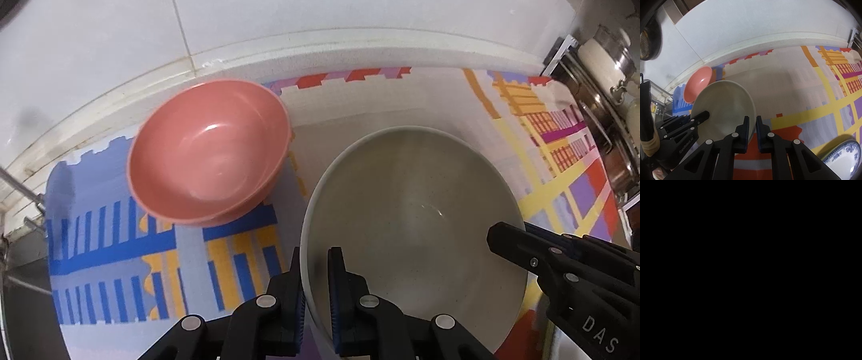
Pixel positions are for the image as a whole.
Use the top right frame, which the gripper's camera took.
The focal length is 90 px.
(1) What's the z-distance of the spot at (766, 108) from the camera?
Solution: Roughly 181 millimetres.
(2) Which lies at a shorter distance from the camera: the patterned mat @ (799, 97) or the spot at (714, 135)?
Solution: The spot at (714, 135) is the nearer one.
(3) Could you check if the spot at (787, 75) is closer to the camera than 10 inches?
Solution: yes
